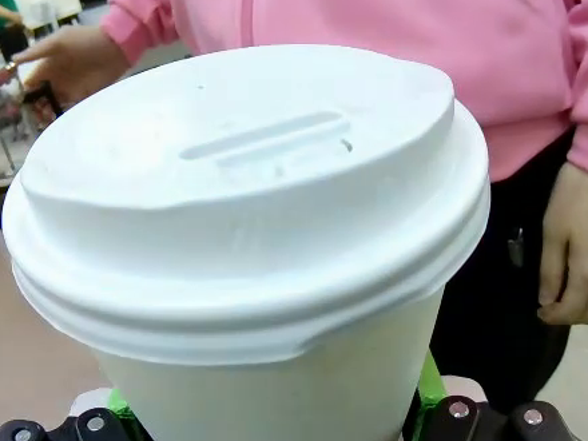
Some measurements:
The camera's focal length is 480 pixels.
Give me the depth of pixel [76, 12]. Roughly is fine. approximately 429 cm
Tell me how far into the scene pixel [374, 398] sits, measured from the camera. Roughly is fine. approximately 8 cm
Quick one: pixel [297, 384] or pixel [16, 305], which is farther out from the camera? pixel [16, 305]
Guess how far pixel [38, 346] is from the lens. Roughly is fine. approximately 31 cm
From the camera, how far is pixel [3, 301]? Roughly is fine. approximately 36 cm
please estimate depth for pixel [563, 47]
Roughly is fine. approximately 23 cm
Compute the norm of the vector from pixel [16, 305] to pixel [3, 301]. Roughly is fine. approximately 2 cm
